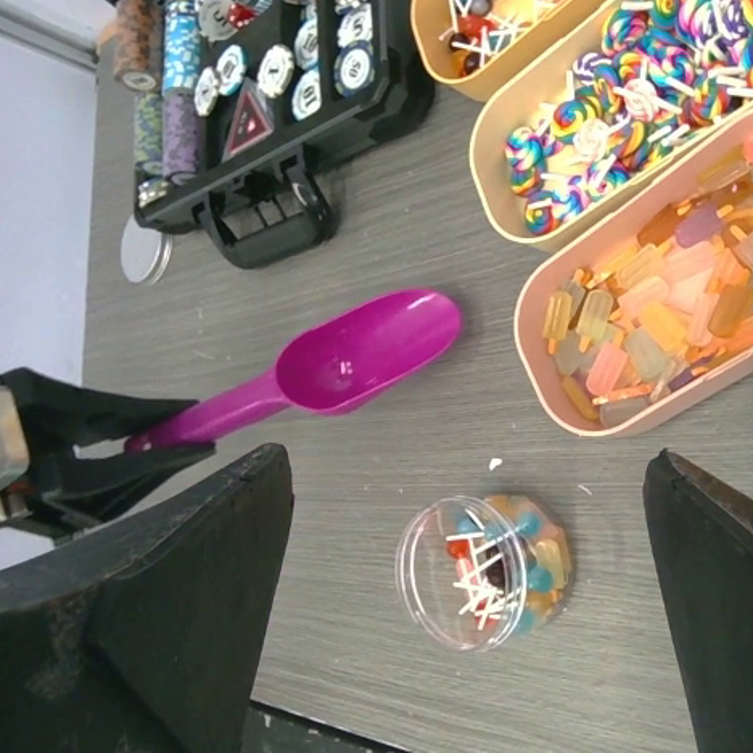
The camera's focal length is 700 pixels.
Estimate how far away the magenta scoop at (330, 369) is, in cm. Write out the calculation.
Actual size ≈ 19.0 cm
Opposite edges: (183, 443), (455, 307)
Apparent size = √((455 − 183)² + (443 − 307)²) = 304 px
Distance from the camera = focal length × actual size ÷ apparent size = 700 × 19.0 ÷ 304 = 43.8 cm
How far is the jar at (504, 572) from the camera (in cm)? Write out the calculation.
Actual size ≈ 10.1 cm
Opposite edges: (396, 577), (571, 570)
Apparent size = √((571 − 396)² + (577 − 570)²) = 175 px
Distance from the camera = focal length × actual size ÷ apparent size = 700 × 10.1 ÷ 175 = 40.4 cm
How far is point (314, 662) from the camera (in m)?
0.527
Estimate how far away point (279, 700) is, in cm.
54.7
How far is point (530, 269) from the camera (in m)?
0.437
